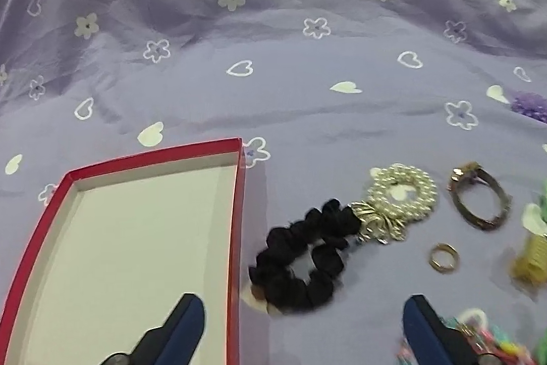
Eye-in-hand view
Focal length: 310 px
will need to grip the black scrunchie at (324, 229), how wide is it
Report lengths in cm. 5.5 centimeters.
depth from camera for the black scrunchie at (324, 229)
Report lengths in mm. 214 millimeters.
